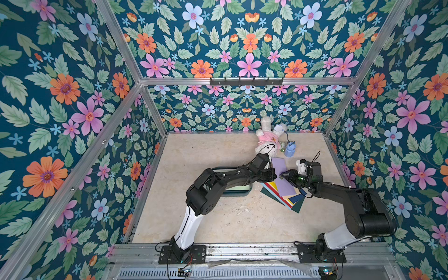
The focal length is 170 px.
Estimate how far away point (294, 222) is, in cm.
84.2
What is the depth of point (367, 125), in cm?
89.3
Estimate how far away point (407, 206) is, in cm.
68.8
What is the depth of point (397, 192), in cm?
73.5
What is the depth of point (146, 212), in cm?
88.7
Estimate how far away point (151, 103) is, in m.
1.043
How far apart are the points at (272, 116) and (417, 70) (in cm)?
68.4
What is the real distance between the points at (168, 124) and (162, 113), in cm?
9.1
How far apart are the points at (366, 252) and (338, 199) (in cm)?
44.0
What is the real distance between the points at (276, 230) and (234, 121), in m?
0.725
